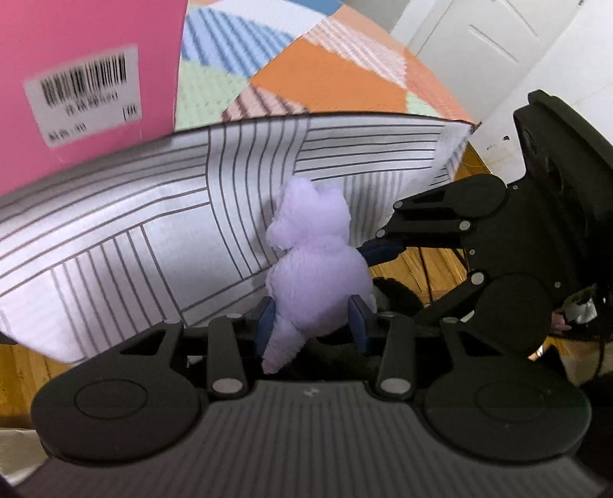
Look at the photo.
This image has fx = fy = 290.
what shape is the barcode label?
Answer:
It's roughly rectangular.
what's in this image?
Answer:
A black robot gripper is at a small light purple object beside a table draped in a patterned cloth, with a pink box on top.
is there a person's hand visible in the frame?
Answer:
No, none visible.
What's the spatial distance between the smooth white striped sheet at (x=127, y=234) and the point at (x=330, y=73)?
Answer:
Approximately 7.9 inches.
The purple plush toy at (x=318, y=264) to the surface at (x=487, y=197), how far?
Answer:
Approximately 4.7 inches.
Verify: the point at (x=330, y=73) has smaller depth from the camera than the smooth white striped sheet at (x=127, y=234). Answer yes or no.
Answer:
No.
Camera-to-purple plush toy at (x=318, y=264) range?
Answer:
Approximately 6.5 inches.
